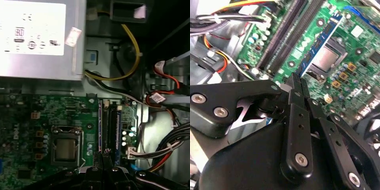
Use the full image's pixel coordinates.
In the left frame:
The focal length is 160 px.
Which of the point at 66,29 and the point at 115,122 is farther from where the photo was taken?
the point at 115,122

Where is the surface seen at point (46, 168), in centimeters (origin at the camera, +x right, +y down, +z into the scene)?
(-8.2, 12.3, 25.7)

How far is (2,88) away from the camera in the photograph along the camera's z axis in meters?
0.26

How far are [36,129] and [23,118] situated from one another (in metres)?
0.03

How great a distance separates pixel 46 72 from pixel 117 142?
0.17 m

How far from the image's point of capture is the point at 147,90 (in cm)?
27.5

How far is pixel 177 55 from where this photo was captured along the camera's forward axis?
0.629 feet

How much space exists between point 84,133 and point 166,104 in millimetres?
136

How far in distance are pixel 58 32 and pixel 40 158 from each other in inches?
8.26

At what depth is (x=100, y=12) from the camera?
0.19 meters

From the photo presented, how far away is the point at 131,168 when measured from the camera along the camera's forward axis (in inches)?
9.71

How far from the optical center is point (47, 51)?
12.4 cm

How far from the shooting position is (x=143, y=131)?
285 mm

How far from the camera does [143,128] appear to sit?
0.28m

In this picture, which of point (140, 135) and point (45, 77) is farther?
point (140, 135)

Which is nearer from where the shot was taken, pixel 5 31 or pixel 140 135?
pixel 5 31

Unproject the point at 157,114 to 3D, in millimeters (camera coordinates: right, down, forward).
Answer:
(116, 36, 289)
